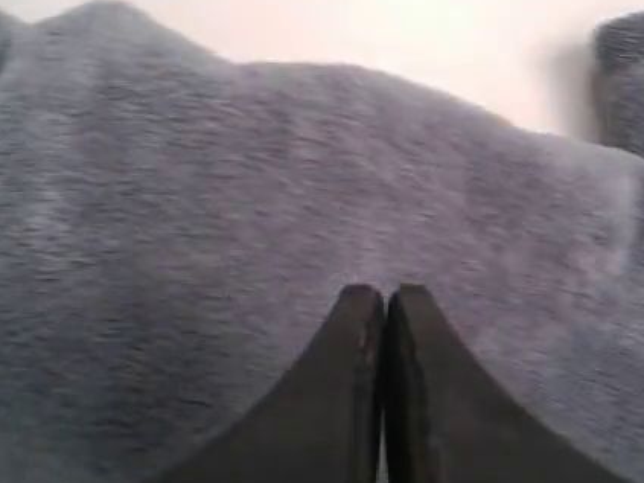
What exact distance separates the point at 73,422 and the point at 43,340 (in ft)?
0.068

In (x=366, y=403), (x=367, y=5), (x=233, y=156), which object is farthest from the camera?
(x=367, y=5)

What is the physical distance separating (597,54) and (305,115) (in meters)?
0.136

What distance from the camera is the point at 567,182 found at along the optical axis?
0.194 m

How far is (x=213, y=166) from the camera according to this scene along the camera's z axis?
0.183 metres

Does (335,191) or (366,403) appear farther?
(335,191)

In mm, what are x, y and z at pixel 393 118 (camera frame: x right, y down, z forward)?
(18, -31, 184)

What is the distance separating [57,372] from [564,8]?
22.0cm

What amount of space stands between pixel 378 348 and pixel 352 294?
1.6 centimetres

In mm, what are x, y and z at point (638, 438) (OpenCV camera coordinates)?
(86, 53, 205)

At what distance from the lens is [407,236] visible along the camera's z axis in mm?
191

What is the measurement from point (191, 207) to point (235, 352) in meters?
0.036

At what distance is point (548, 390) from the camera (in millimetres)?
201

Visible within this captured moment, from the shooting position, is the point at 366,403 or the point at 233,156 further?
the point at 233,156

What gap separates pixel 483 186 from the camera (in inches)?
7.44

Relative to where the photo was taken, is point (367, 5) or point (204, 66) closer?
point (204, 66)

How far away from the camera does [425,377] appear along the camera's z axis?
0.287 ft

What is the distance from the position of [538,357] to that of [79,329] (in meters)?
0.116

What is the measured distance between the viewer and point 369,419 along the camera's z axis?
84 mm

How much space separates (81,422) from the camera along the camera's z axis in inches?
7.42

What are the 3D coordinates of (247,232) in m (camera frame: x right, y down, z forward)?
(-0.018, -0.002, 0.185)

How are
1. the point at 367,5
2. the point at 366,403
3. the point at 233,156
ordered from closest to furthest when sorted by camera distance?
the point at 366,403, the point at 233,156, the point at 367,5

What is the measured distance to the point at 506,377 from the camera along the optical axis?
0.196m
